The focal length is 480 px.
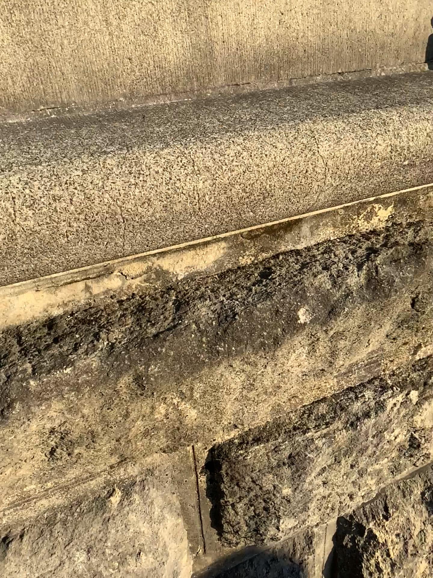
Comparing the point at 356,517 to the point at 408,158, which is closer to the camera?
the point at 408,158

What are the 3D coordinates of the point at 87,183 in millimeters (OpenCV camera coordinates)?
(-157, -123, 591)

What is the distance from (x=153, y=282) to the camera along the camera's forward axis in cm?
82

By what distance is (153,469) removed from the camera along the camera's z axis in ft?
3.29

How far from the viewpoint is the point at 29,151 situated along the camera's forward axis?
63cm

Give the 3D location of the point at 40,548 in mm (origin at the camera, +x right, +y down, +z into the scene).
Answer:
(-330, 502, 906)

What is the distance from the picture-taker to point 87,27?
730 millimetres

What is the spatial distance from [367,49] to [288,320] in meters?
0.59

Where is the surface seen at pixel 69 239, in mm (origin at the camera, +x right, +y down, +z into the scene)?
(-181, -54, 597)

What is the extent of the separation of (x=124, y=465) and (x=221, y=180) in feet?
1.98

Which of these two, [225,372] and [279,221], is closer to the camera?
[225,372]

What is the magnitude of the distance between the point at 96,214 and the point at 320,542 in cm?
125

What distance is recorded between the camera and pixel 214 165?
2.13 feet

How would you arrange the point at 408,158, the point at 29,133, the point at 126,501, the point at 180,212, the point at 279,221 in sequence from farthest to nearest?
the point at 126,501 → the point at 279,221 → the point at 408,158 → the point at 29,133 → the point at 180,212

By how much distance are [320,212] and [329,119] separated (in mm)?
219

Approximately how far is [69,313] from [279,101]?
503 millimetres

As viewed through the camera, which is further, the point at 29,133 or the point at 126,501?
the point at 126,501

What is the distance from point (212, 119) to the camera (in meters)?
0.73

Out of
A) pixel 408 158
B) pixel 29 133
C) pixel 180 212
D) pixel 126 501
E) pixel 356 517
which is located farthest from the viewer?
pixel 356 517

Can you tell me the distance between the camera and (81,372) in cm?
67

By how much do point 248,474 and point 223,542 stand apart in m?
0.29

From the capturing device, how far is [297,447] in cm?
107

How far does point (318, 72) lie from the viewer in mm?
941
